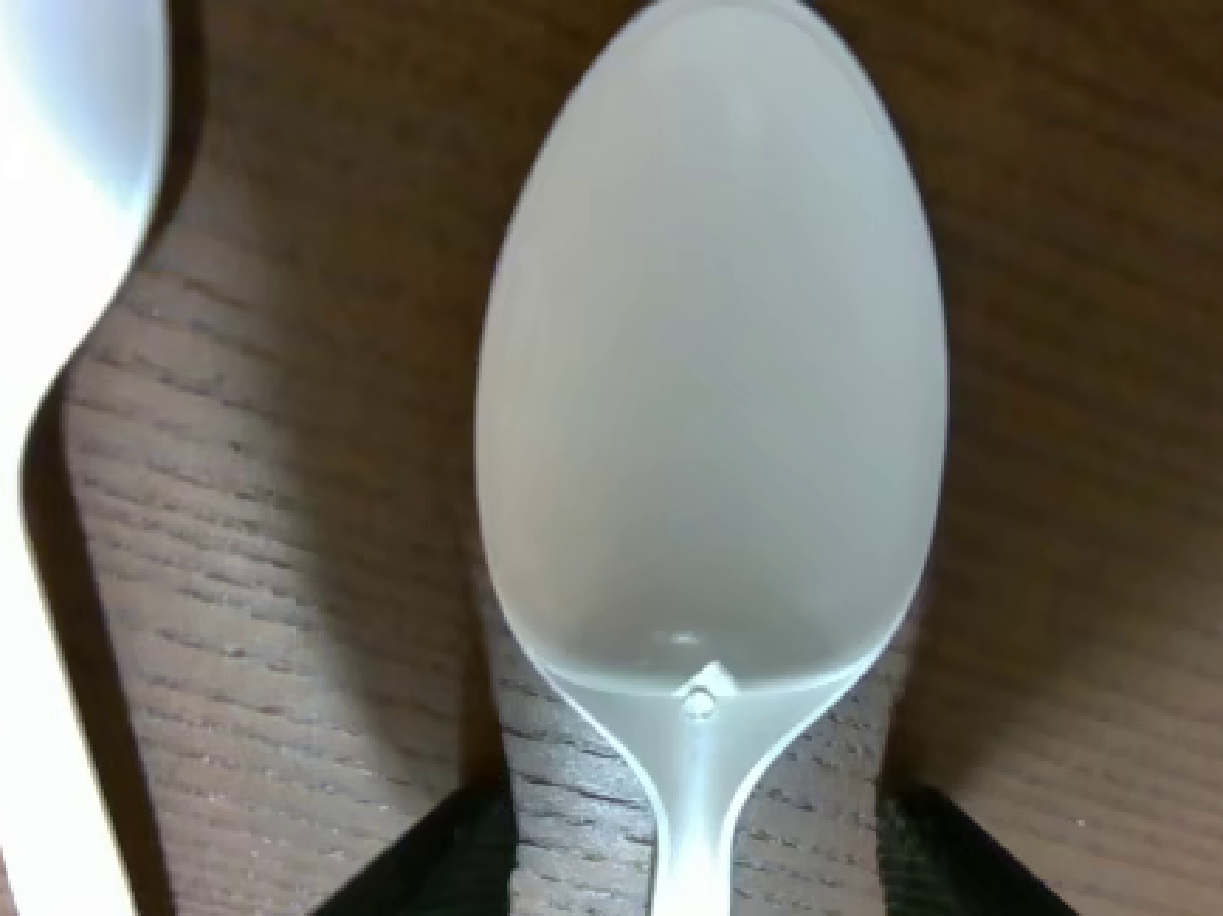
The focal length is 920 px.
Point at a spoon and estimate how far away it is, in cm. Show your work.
Location: (714, 362)
Opposite edges: (480, 507), (934, 507)
Apparent size = 934 - 480 = 454 px
True size ≈ 3.9 cm
Depth = focal length × true size / apparent size = 920 × 3.9 / 454 = 7.9 cm
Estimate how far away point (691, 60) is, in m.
0.061
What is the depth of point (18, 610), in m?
0.079
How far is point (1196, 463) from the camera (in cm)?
7.9
